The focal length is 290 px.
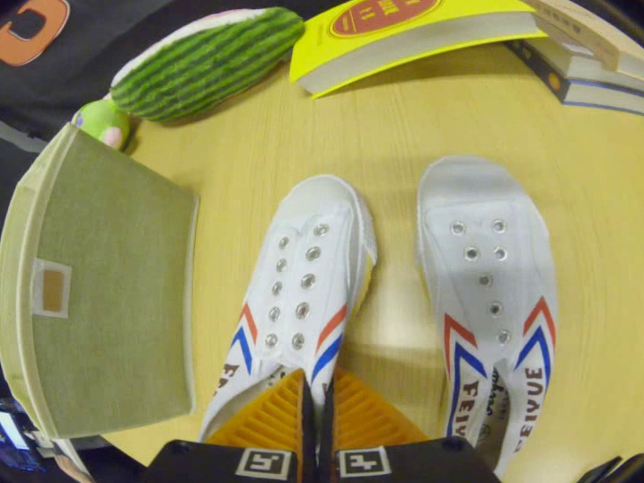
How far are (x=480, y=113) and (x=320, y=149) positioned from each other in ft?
0.518

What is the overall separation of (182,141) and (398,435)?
41.5 centimetres

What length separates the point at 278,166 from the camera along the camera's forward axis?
264 millimetres

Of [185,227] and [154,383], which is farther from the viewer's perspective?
[185,227]

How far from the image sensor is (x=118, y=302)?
18.9 centimetres

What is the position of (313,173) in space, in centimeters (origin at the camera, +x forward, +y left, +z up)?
(24.8, 0.8, 6.8)

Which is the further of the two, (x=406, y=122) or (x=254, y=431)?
(x=406, y=122)

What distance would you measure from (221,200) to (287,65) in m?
0.248

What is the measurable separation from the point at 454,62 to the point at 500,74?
0.056 metres

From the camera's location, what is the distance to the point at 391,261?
0.658 ft

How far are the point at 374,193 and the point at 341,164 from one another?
4.4 centimetres

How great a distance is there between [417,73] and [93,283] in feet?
1.249

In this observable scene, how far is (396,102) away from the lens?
24.6 centimetres

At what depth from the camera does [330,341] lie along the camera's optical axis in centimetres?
13.6

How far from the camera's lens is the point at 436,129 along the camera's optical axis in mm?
222

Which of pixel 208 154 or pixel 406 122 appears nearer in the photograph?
pixel 406 122

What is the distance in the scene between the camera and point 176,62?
241 mm

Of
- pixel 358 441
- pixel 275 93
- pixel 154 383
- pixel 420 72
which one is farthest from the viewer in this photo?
pixel 275 93

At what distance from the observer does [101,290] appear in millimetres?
175

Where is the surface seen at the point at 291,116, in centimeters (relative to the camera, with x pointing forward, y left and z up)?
(28.4, 3.2, 15.5)

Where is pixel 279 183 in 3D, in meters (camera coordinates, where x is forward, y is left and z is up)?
(0.257, 0.038, 0.061)

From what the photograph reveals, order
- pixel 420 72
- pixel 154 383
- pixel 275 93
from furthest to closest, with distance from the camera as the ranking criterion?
pixel 275 93
pixel 420 72
pixel 154 383

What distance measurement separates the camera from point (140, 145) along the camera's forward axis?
38.7cm
